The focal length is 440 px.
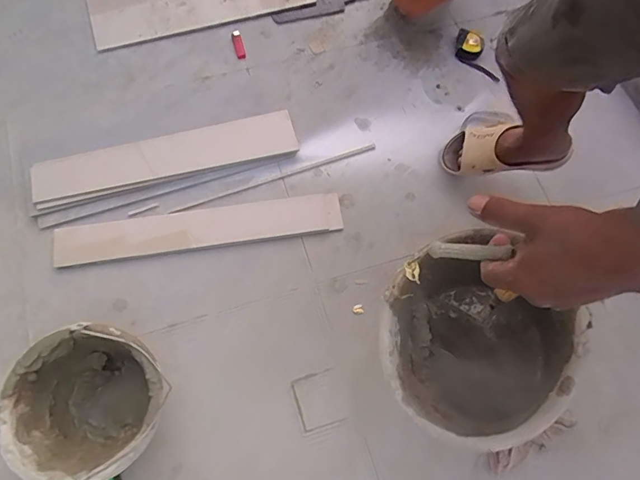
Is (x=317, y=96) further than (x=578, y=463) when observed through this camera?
Yes

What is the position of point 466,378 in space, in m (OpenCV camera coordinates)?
(0.222, 0.209, 0.665)

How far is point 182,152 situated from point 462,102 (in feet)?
2.365

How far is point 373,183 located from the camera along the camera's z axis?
1058 mm

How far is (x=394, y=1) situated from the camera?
4.061ft

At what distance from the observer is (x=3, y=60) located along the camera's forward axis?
1152 mm

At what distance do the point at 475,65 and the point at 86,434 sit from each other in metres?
1.253

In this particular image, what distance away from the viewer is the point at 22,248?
0.950 meters

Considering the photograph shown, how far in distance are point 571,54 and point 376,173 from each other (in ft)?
1.912

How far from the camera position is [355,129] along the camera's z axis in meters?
1.098

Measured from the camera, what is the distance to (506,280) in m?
0.364

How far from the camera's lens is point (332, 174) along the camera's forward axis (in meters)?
1.058

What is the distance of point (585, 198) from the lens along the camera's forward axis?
3.606ft

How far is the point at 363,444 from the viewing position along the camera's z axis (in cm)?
86.9

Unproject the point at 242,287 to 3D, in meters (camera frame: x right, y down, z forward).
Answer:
(-0.168, 0.103, 0.949)

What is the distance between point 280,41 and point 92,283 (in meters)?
0.781

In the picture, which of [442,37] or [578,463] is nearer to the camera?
[578,463]

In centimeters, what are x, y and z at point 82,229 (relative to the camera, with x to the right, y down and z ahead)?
(-51.7, -2.4, 96.0)

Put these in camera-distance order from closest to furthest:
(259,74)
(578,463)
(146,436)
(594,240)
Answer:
(594,240) < (146,436) < (578,463) < (259,74)

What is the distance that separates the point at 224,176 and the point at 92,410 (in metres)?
0.550

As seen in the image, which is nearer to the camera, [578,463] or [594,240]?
[594,240]

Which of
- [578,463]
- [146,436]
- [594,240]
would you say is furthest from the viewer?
[578,463]

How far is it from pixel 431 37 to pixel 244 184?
685mm
